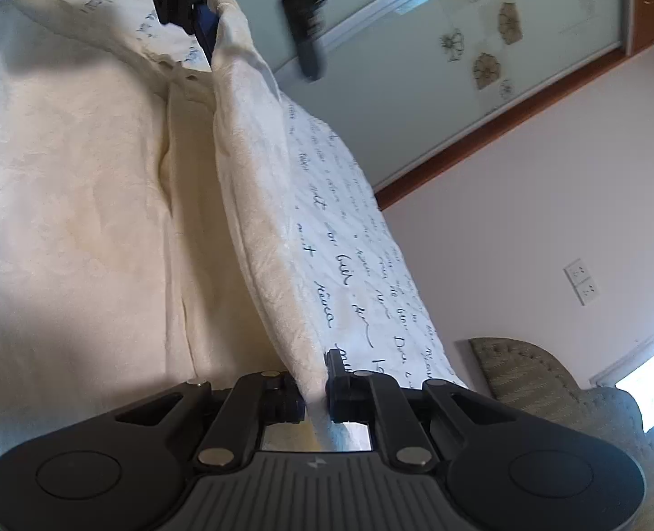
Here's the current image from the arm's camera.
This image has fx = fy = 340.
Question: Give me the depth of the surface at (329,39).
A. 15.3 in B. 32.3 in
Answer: B.

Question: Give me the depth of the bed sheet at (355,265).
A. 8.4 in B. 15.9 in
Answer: B.

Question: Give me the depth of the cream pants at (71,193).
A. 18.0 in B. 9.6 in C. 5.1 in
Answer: C.

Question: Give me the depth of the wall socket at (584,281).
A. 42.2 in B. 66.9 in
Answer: A.

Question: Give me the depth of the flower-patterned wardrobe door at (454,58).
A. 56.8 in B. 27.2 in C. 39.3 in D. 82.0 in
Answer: C.

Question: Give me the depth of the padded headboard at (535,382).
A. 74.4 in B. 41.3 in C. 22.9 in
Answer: B.

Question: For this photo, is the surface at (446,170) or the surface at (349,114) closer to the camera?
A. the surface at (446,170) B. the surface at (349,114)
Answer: B.

